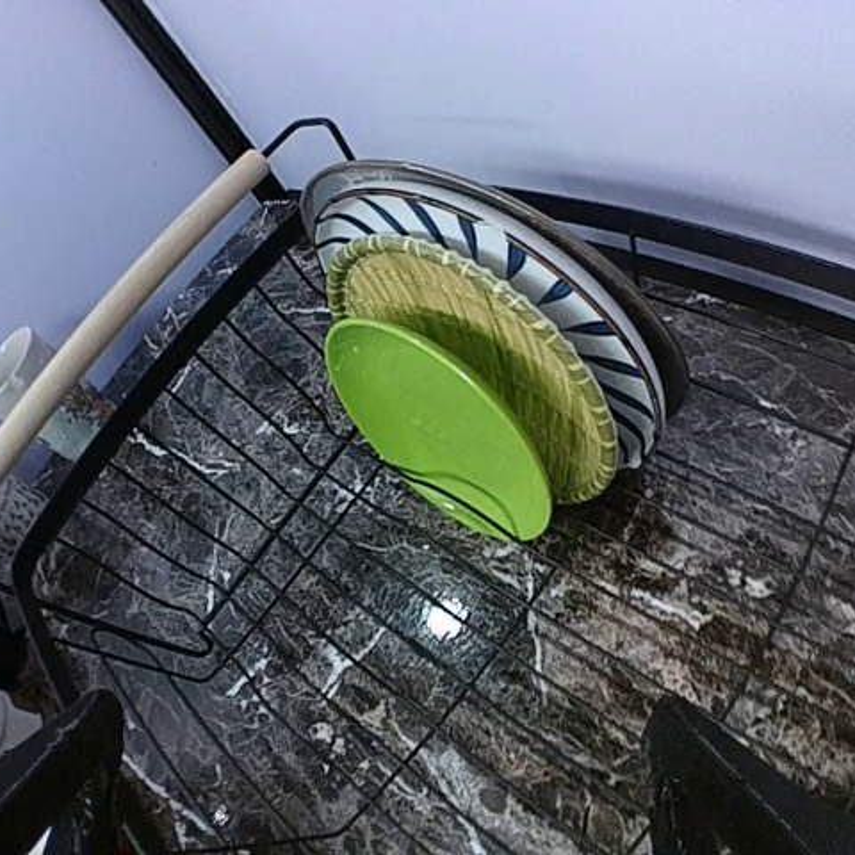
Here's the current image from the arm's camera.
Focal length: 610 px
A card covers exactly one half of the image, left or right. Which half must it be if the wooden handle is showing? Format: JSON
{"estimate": "right"}

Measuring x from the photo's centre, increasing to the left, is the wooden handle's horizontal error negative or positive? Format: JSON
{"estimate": "positive"}

